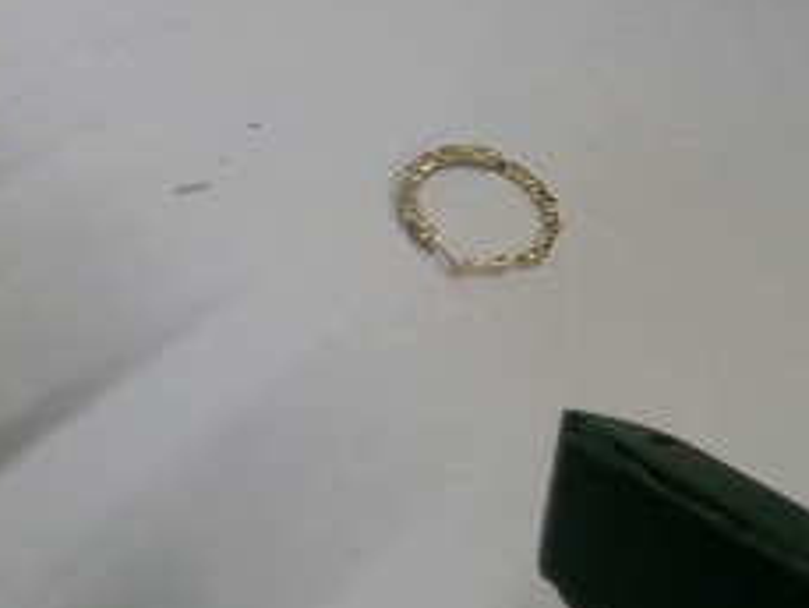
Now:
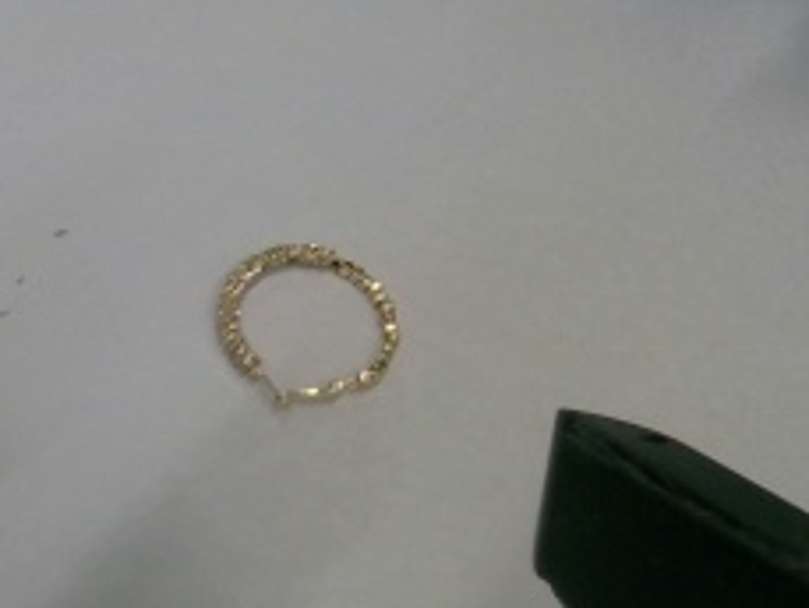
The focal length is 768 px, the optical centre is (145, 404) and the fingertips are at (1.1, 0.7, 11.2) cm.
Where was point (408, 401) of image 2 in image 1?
[568, 279]
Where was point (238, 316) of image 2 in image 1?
[416, 199]
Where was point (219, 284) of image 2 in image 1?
[398, 172]
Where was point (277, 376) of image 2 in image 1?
[453, 250]
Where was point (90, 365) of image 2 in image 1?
[286, 230]
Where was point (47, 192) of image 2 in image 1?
[241, 91]
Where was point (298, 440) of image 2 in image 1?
[471, 302]
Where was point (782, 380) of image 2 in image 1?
out of view
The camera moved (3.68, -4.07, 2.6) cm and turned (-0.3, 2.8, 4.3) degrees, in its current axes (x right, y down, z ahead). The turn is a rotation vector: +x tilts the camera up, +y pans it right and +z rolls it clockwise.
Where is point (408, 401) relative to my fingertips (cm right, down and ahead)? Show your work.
Match in image 1: (568, 279)
Lens distortion: small
With the camera's turn undone = (568, 279) rotated by (0.3, -2.8, -4.3) degrees = (510, 249)
Parallax in y = 249 − 401 = -152 px
Pixels from centre = 249 − 404 = -155 px
Depth = (focal length × move down − pixels from centre × move ahead) ÷ parallax = (768 × (-4.07) − (-155) × 2.6) ÷ (-152) = (-3125.76 − (-403)) ÷ (-152) = -2722.76 ÷ (-152) = 17.9 cm
Right of the camera = (x − centre x) × depth ÷ focal length = (408 − 145) × 17.9 ÷ 768 = 6.1 cm
Down from the camera = (y − centre y) × depth ÷ focal length = (401 − 404) × 17.9 ÷ 768 = -0.1 cm
Offset = (right, down, depth) − fingertips = (6.1, -0.1, 17.9) − (1.1, 0.7, 11.2) = (5.0, -0.8, 6.7) cm
Would the fingertips close on that exact spot? no
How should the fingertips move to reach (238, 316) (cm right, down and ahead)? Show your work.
Match in image 1: (416, 199)
Lens distortion: small
With the camera's turn undone = (416, 199) rotated by (0.3, -2.8, -4.3) degrees = (359, 180)
Parallax in y = 180 − 316 = -136 px
Pixels from centre = 180 − 404 = -224 px
Depth = (focal length × move down − pixels from centre × move ahead) ÷ parallax = (768 × (-4.07) − (-224) × 2.6) ÷ (-136) = (-3125.76 − (-582.4)) ÷ (-136) = -2543.36 ÷ (-136) = 18.7 cm
Right of the camera = (x − centre x) × depth ÷ focal length = (238 − 145) × 18.7 ÷ 768 = 2.3 cm
Down from the camera = (y − centre y) × depth ÷ focal length = (316 − 404) × 18.7 ÷ 768 = -2.1 cm
Offset = (right, down, depth) − fingertips = (2.3, -2.1, 18.7) − (1.1, 0.7, 11.2) = (1.2, -2.8, 7.5) cm
Would the fingertips close on that exact spot? no
